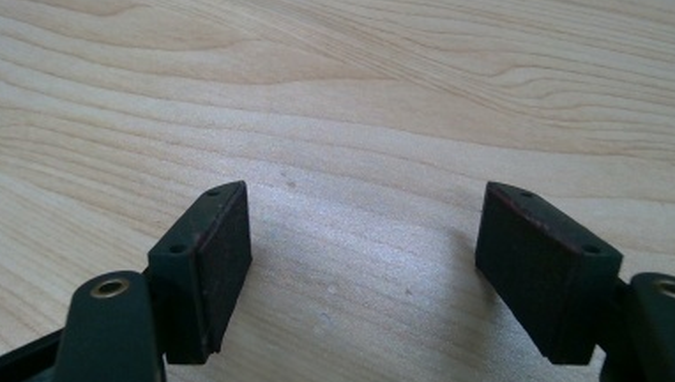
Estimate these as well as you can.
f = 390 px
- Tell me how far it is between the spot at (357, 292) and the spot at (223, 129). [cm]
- 6.9 centimeters
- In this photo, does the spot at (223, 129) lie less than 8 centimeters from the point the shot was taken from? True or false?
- false
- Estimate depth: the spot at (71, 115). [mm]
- 130 millimeters
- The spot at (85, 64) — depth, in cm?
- 14.2 centimeters
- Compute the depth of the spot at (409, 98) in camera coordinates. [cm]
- 13.6 centimeters
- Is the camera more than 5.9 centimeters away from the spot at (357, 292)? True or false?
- true
